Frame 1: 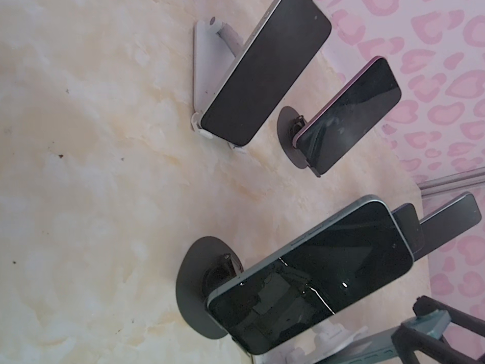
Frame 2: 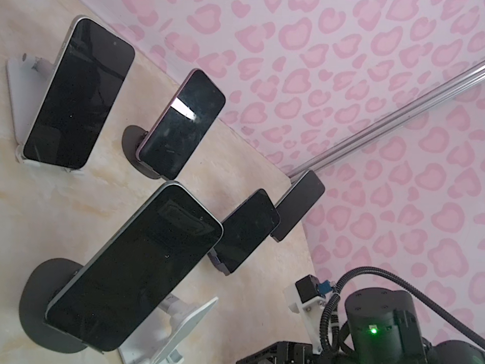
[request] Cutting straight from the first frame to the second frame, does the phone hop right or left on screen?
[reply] left
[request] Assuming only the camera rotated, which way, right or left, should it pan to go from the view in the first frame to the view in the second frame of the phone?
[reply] right
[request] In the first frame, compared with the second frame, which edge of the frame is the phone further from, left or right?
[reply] left
